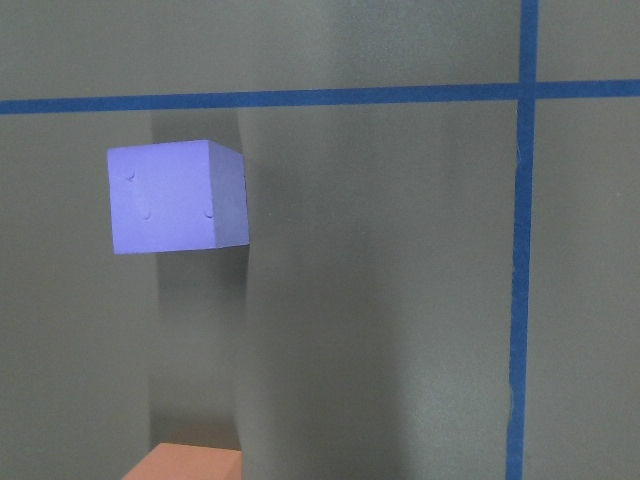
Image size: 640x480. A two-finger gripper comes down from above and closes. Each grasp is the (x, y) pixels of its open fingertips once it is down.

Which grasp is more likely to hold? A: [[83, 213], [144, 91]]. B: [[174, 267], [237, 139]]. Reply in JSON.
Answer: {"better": "B", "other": "slips"}

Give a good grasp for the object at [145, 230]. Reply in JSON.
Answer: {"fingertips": [[180, 265], [186, 134]]}

